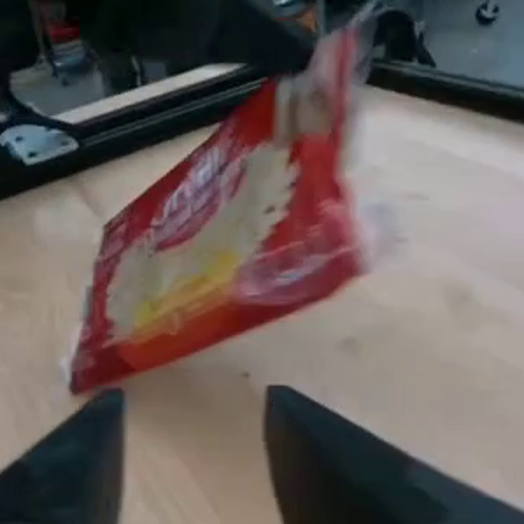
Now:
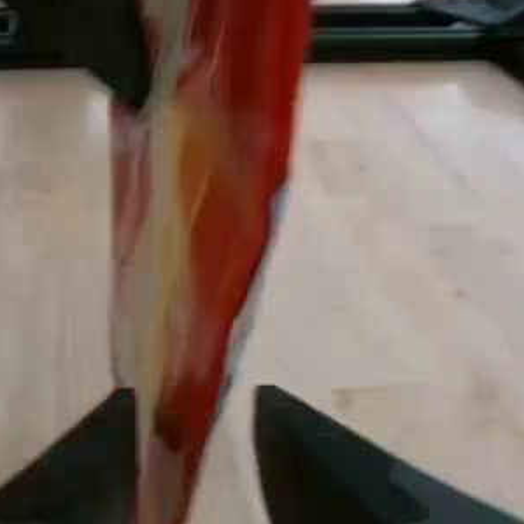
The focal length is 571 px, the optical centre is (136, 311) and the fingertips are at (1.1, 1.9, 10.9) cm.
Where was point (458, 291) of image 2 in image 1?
[401, 239]
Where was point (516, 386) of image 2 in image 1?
[479, 284]
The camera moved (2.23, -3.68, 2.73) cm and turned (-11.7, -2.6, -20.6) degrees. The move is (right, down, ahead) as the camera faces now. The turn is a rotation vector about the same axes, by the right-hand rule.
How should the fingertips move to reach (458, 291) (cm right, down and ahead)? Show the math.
Same point in image 1: (401, 239)
Lens distortion: small
With the camera's turn undone = (401, 239) rotated by (11.7, 2.6, 20.6) degrees = (472, 226)
Disparity in y = 226 - 291 = -65 px
Pixels from centre = 226 - 311 = -85 px
Depth = (focal length * move down - pixels from centre * move ahead) / disparity = (571 * (-3.68) - (-85) * 2.73) / (-65) = (-2101.28 - (-232.05)) / (-65) = -1869.23 / (-65) = 28.8 cm
Right of the camera ≈ 16.4 cm
Down from the camera ≈ -1.0 cm
From the fingertips = (right, down, depth) - fingertips = (16.4, -1.0, 28.8) - (1.1, 1.9, 10.9) = (15.3, -2.9, 17.9) cm
Between the fingers? no
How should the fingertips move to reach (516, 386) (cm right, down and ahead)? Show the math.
Same point in image 1: (479, 284)
Lens distortion: small
With the camera's turn undone = (479, 284) rotated by (11.7, 2.6, 20.6) degrees = (526, 299)
Disparity in y = 299 - 386 = -87 px
Pixels from centre = 299 - 311 = -12 px
Depth = (focal length * move down - pixels from centre * move ahead) / disparity = (571 * (-3.68) - (-12) * 2.73) / (-87) = (-2101.28 - (-32.76)) / (-87) = -2068.52 / (-87) = 23.8 cm
Right of the camera ≈ 16.0 cm
Down from the camera ≈ 3.1 cm
From the fingertips = (right, down, depth) - fingertips = (16.0, 3.1, 23.8) - (1.1, 1.9, 10.9) = (14.9, 1.2, 12.9) cm
Between the fingers? no
